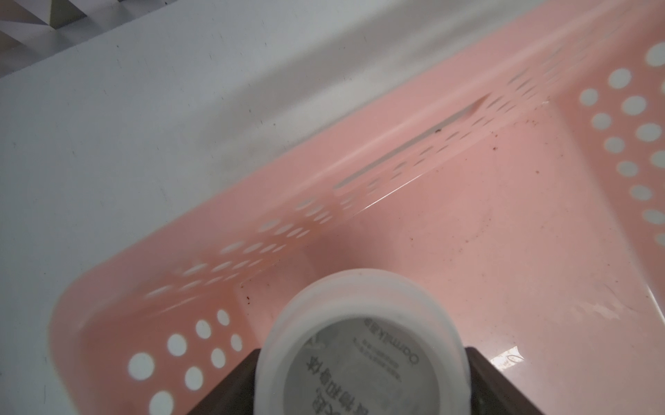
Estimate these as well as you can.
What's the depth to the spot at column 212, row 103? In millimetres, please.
160 mm
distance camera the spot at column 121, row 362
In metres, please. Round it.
0.08 m
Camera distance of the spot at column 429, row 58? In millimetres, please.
159 mm
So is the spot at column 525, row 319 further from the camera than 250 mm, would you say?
no
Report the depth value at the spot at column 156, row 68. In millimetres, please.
162 mm
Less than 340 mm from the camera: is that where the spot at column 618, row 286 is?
yes
